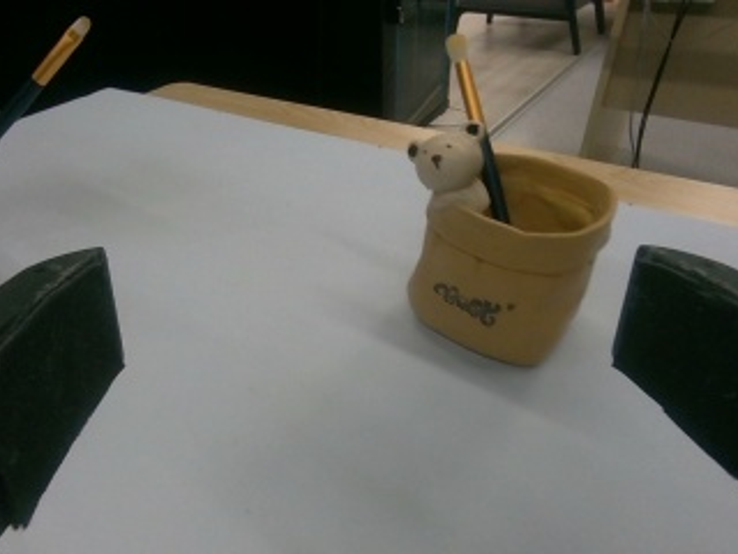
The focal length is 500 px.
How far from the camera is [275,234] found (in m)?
0.342

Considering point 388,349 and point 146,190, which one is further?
point 146,190

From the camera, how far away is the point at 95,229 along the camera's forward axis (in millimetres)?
352

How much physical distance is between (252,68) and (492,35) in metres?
2.459

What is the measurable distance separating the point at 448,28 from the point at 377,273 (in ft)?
6.563

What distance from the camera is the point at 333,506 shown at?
19.2cm

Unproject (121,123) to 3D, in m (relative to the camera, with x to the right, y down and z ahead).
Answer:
(-0.266, -0.165, 0.517)

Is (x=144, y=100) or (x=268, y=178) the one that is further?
(x=144, y=100)

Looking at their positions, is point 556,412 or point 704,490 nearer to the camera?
point 704,490

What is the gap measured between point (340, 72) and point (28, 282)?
1.552 m

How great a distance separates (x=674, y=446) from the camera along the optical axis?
21.1 cm

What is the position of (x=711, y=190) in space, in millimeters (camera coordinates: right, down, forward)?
(265, -67, 409)

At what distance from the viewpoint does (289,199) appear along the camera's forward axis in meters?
0.378

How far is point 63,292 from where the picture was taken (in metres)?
0.067

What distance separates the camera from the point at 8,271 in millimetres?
317

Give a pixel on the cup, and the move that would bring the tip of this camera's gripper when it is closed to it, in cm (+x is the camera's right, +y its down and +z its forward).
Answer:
(513, 271), offset (5.9, -1.1, 10.0)

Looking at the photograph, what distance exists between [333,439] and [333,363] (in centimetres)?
4.3

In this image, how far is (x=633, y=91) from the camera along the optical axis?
1.362m
